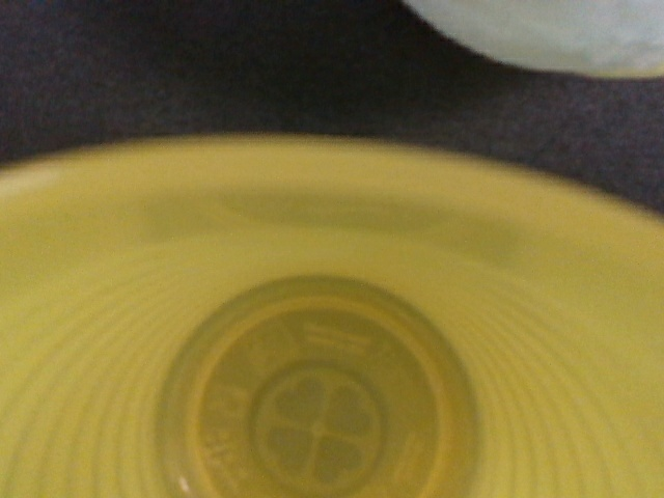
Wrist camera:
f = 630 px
Prompt: depth from camera for pixel (491, 394)
Report lengths in metres. Return JSON.
Response: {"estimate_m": 0.105}

Prompt: Give the depth of pixel (209, 132) relative to the camera. Report lengths in metres. Return JSON.
Response: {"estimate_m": 0.109}

Prompt: Compute the depth of pixel (121, 108) in camera coordinates. Report lengths in metres. Return JSON.
Response: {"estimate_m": 0.110}

Prompt: Could you tell me how far apart pixel (121, 108) and pixel (209, 132) really are (metres)? Return JSON.
Response: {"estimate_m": 0.015}

Prompt: Length of the straight line joining pixel (354, 275) and pixel (491, 394) (metres)? Return JSON.
Response: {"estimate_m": 0.030}

Prompt: I'd like the distance from the camera to pixel (19, 73). Report lengths in metres. Return JSON.
Response: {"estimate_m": 0.110}

Prompt: What is the distance between the camera and pixel (441, 75) (metres)? Return JSON.
Response: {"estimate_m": 0.109}

